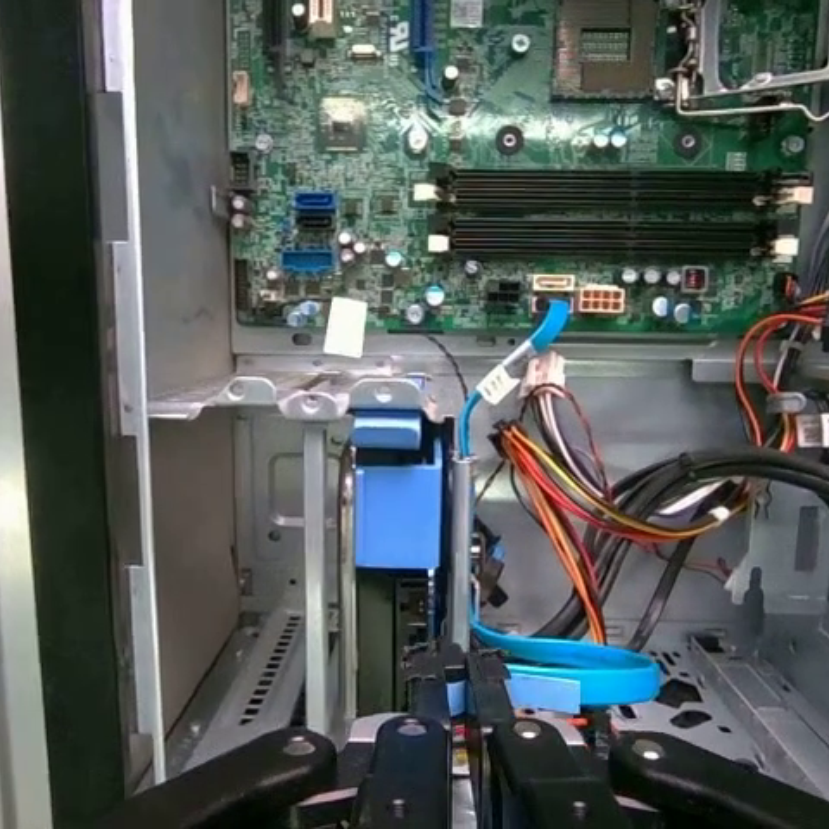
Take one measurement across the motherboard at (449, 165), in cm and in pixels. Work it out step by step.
Real span ≈ 24.2 cm
Edges: (232, 164), (805, 168)
Span in pixels = √((805 − 232)² + (168 − 164)²) = 573 px
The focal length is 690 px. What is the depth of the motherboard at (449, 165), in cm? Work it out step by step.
Depth = focal length × real span ÷ span in pixels = 690 × 24.2 ÷ 573 = 29.1 cm
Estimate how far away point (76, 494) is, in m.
0.16
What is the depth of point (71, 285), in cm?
14.9
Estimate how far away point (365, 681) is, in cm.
18.1
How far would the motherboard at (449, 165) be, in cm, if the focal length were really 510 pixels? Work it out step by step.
Depth = focal length × real span ÷ span in pixels = 510 × 24.2 ÷ 573 = 21.5 cm
